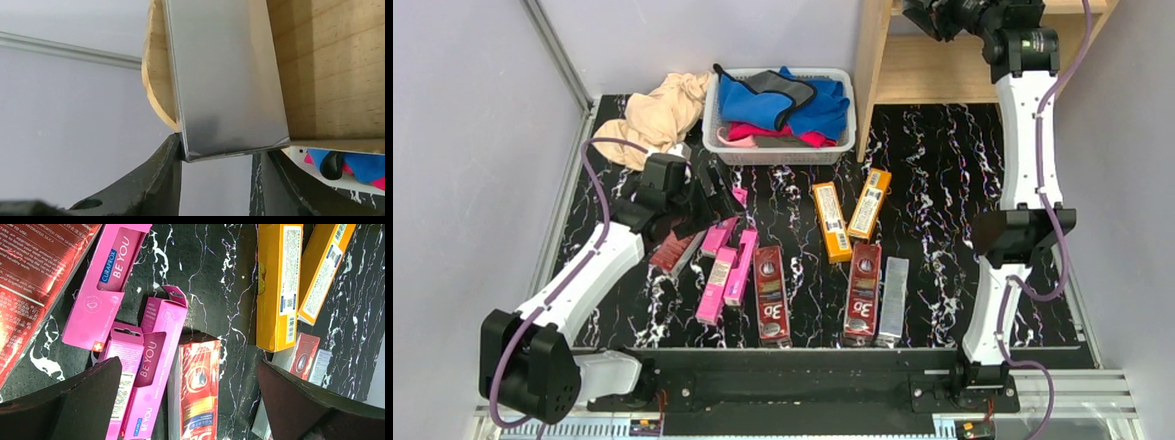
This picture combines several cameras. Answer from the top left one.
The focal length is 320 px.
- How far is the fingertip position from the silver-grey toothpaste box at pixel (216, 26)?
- 58 mm.
